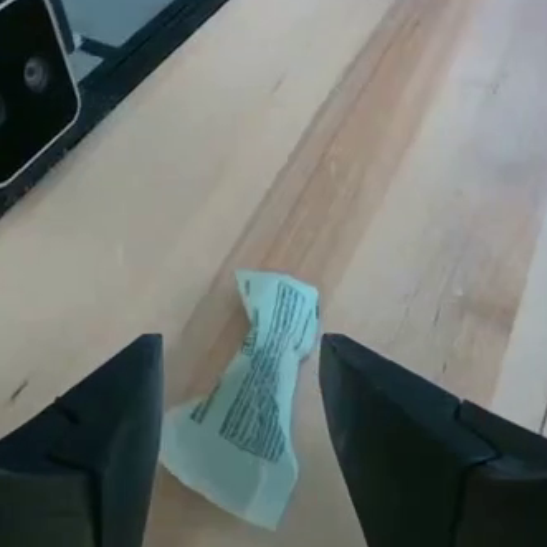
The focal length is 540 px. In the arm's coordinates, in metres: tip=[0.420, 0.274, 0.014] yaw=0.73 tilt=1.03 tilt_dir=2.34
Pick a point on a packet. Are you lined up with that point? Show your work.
Packet: pixel (255, 397)
Spot straight below the gripper: (253, 381)
Error right in the picture ≈ 0.000 m
Error up in the picture ≈ -0.003 m
Picture right, in the arm's axes = (cos(yaw), sin(yaw)) = (cos(0.73), sin(0.73)) = (0.745, 0.667)
Picture up, in the arm's axes = (-sin(yaw), cos(yaw)) = (-0.667, 0.745)
Move = error right × picture right + error up × picture up = 0.000 × (0.745, 0.667) + (-0.003) × (-0.667, 0.745) = (0.002, -0.002) m
New position = tip + move = (0.420, 0.274) + (0.002, -0.002) = (0.422, 0.272) m
Length of the move = √(0.002² + (-0.002)²) = 0.003 m
Lined up (within 0.02 m)? 0.003 < 0.02, so yes
